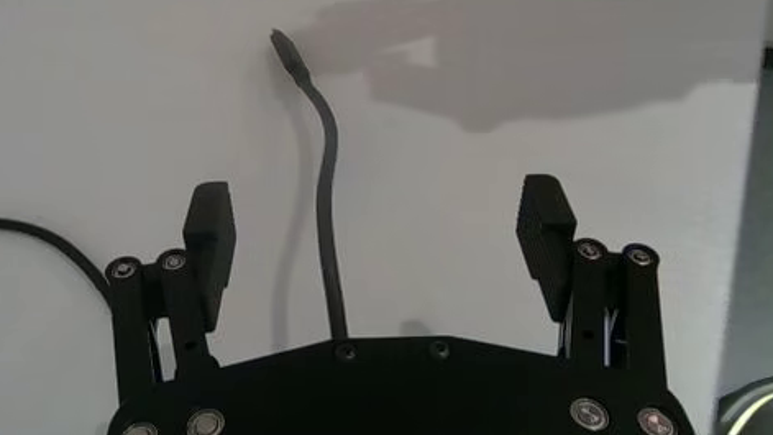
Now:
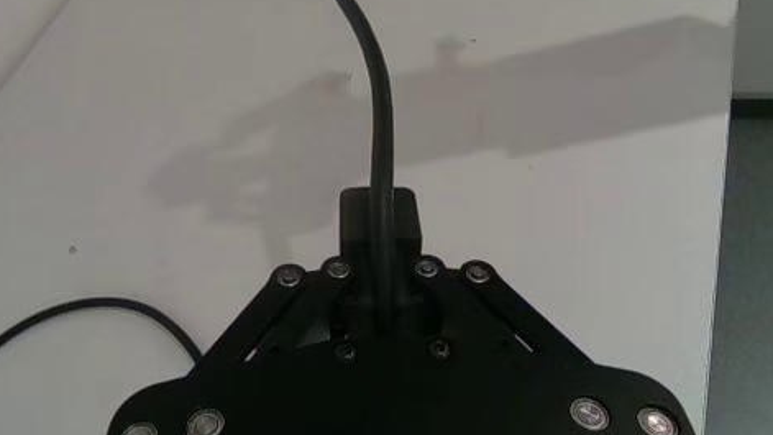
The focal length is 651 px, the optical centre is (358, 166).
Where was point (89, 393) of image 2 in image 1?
out of view
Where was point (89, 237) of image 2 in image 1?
out of view
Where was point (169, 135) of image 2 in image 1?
[87, 21]
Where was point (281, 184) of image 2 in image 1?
[225, 95]
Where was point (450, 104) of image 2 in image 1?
[435, 17]
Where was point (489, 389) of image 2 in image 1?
on the gripper
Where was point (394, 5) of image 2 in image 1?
out of view
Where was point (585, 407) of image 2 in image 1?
on the gripper
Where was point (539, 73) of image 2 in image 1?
out of view
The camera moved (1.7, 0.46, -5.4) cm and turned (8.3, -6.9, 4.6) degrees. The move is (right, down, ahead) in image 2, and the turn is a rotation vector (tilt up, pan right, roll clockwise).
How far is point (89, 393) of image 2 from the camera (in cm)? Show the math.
In image 1: out of view, so can't triangulate
Depth by eye ≈ 31.5 cm
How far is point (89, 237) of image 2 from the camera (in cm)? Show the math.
In image 1: out of view, so can't triangulate
Depth by eye ≈ 37.9 cm
